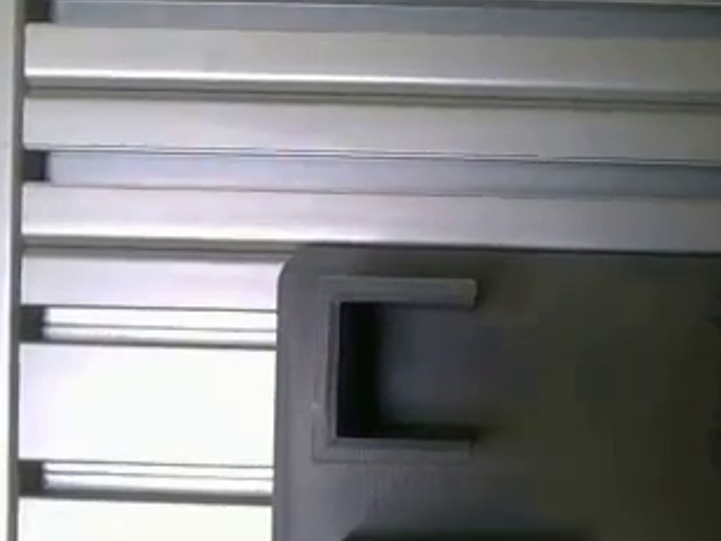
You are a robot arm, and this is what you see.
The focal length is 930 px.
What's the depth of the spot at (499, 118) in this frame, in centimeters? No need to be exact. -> 23 cm.
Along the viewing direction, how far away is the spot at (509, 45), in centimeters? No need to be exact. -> 24 cm.
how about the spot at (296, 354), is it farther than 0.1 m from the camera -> Yes.
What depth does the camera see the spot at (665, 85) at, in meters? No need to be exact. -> 0.23 m.
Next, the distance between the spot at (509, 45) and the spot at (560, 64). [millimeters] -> 14 mm.
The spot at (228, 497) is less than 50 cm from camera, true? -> Yes.
